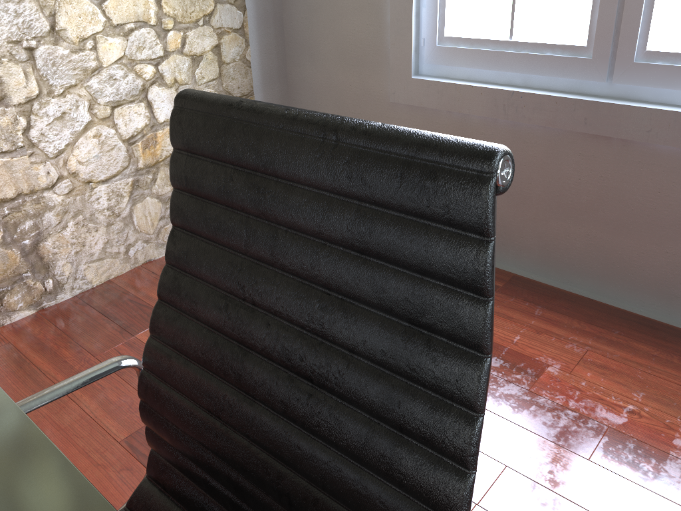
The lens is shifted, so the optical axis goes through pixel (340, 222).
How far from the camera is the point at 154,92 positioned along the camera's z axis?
7.52 ft

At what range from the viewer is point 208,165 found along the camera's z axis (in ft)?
2.22

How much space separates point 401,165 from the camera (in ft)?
1.65

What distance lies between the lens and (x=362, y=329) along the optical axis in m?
0.57

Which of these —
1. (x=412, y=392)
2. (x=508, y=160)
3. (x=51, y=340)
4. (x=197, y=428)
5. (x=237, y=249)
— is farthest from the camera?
(x=51, y=340)

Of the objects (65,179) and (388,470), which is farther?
(65,179)

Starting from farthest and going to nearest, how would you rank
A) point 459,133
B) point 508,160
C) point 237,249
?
point 459,133, point 237,249, point 508,160

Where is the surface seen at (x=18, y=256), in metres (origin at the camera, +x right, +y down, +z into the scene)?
(-1.13, 0.12, 2.06)

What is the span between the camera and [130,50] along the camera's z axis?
218 cm

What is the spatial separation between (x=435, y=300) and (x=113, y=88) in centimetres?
198

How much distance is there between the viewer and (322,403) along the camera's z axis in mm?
604

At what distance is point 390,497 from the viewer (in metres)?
0.55

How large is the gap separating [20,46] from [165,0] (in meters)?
0.57

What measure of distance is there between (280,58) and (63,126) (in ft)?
3.54

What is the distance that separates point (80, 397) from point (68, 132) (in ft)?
3.03

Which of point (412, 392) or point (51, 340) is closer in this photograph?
point (412, 392)

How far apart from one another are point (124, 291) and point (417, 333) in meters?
1.96

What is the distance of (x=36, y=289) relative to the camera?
7.01 feet

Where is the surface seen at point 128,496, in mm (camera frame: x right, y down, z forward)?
(-509, 654, 1409)

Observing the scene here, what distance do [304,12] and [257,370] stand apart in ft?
7.39

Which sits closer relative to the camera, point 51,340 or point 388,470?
point 388,470

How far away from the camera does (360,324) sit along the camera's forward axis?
1.88 feet

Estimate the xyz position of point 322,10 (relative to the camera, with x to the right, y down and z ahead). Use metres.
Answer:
(-0.08, -0.92, 2.55)
